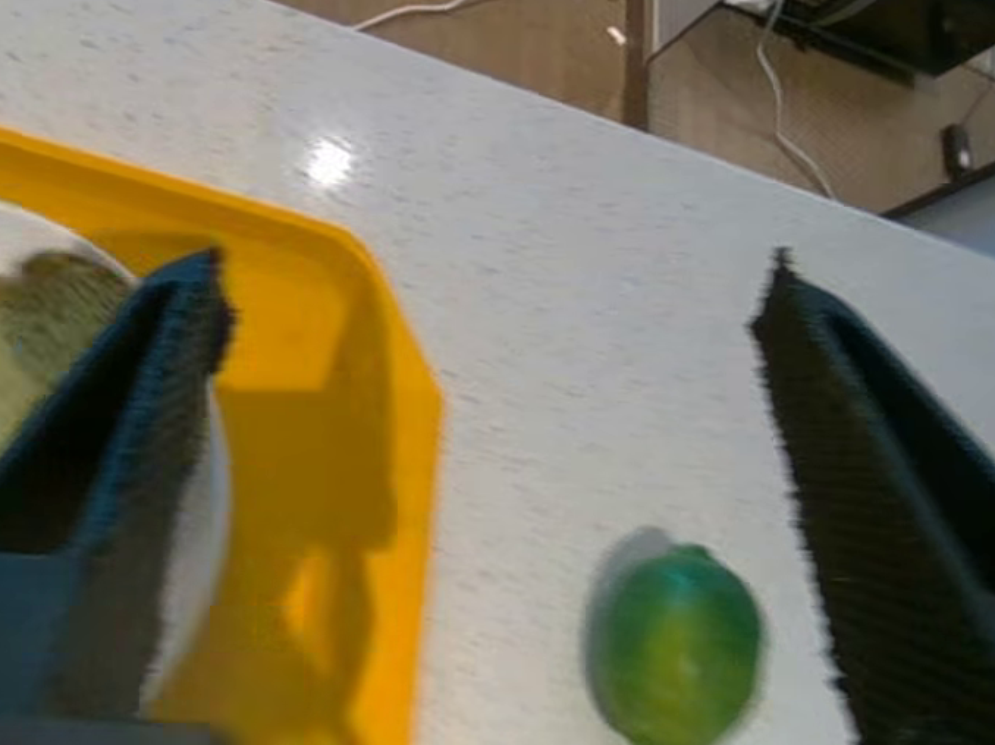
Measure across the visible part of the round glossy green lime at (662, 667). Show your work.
Physical size ≈ 8.0 cm
Edge pixels: (622, 737), (722, 563)
Size in the image = √((722 - 622)² + (737 - 563)²) = 201 px
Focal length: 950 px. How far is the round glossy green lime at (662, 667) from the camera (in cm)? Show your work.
Distance from the camera = focal length · physical size / size in the image = 950 · 8.0 / 201 = 37.8 cm
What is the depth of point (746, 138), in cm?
185.0
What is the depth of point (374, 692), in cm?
33.7
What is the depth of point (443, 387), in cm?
40.9
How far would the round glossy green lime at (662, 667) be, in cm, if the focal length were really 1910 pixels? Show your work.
Distance from the camera = focal length · physical size / size in the image = 1910 · 8.0 / 201 = 76.0 cm
